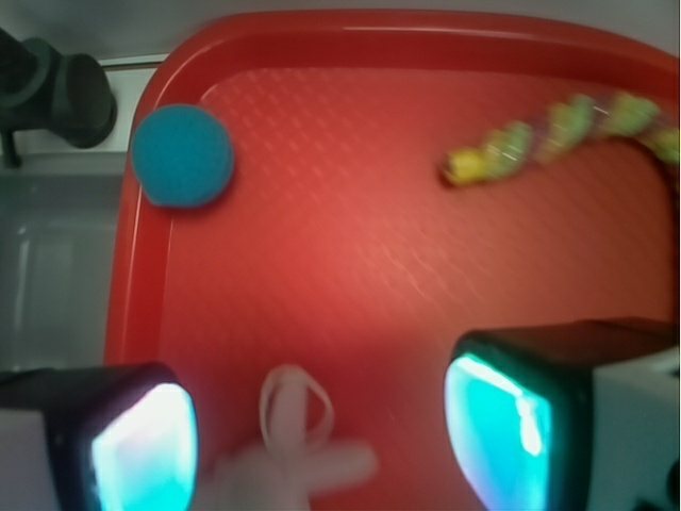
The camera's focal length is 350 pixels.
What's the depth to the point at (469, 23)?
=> The point at (469, 23) sits 0.139m from the camera.
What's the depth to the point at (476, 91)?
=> The point at (476, 91) sits 0.146m from the camera.
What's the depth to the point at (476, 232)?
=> The point at (476, 232) sits 0.140m from the camera.
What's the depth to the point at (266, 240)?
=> The point at (266, 240) sits 0.148m from the camera.
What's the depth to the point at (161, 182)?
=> The point at (161, 182) sits 0.134m from the camera.
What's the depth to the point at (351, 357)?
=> The point at (351, 357) sits 0.140m from the camera.
